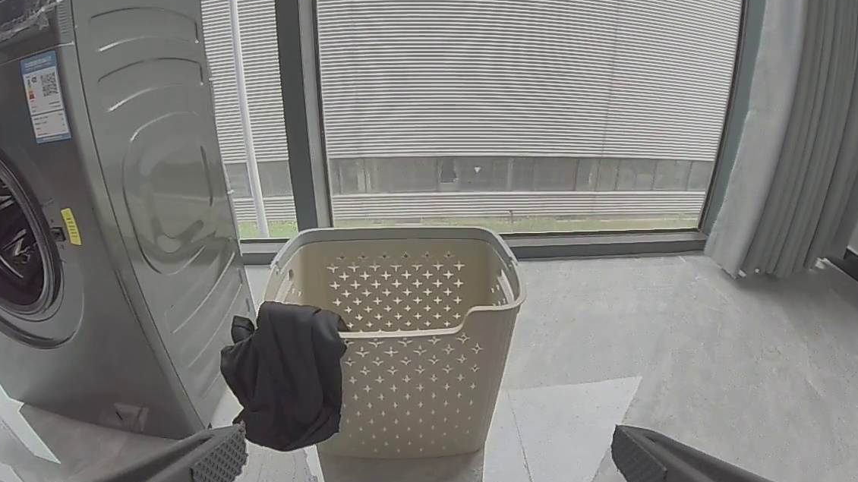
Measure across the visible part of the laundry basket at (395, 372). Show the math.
Physical size ≈ 41.0 cm
Endpoints: (392, 229), (398, 458)
Apparent size = √((398 - 392)² + (458 - 229)²) = 229 px
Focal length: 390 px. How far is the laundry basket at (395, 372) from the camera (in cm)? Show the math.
Distance = focal length · physical size / apparent size = 390 · 41.0 / 229 = 69.8 cm
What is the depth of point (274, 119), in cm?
108.5
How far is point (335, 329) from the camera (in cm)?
48.7
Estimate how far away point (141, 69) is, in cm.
49.3
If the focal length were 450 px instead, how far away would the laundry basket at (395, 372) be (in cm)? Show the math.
Distance = focal length · physical size / apparent size = 450 · 41.0 / 229 = 80.6 cm
